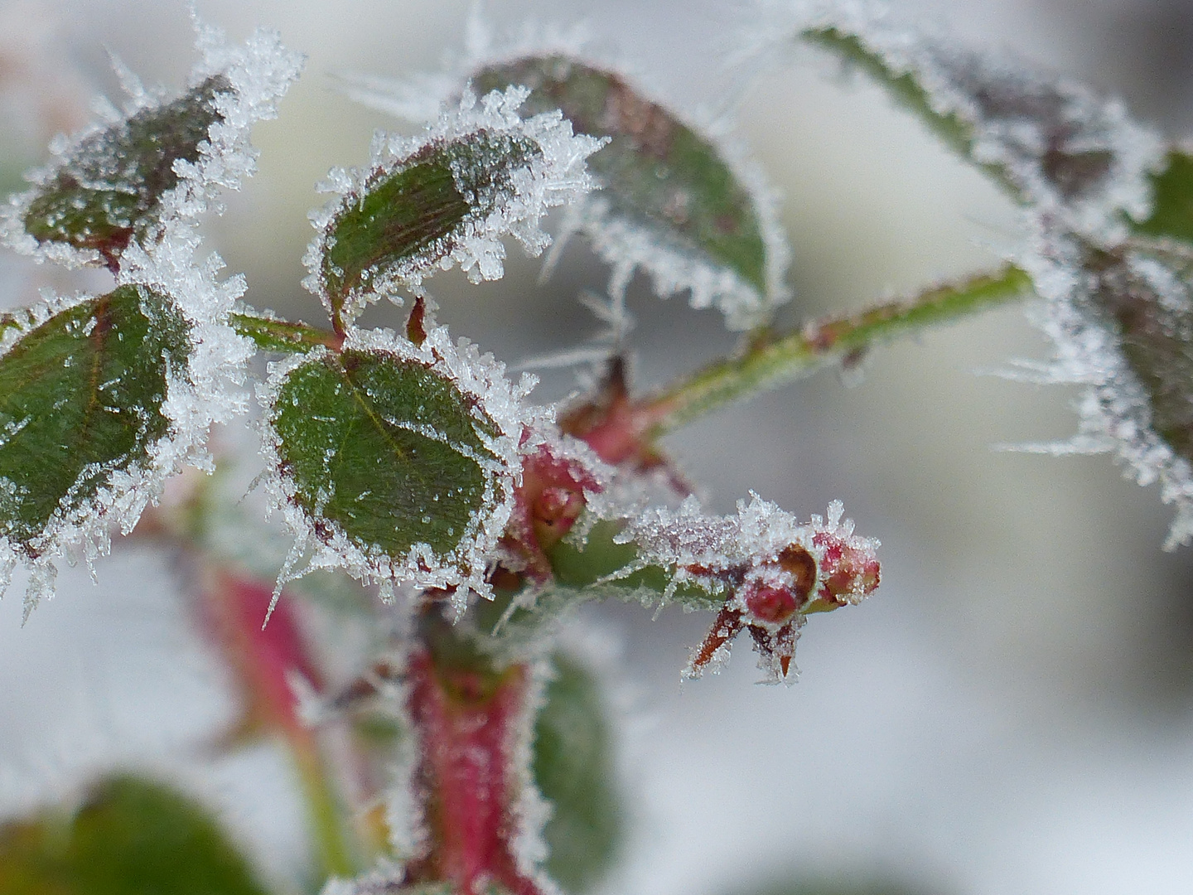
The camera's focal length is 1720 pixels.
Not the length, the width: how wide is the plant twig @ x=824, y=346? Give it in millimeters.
The breadth of the plant twig @ x=824, y=346 is about 2 mm.
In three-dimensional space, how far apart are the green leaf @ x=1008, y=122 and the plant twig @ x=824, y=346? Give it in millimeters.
Taking depth into account, the green leaf @ x=1008, y=122 and the plant twig @ x=824, y=346 are 16 mm apart.
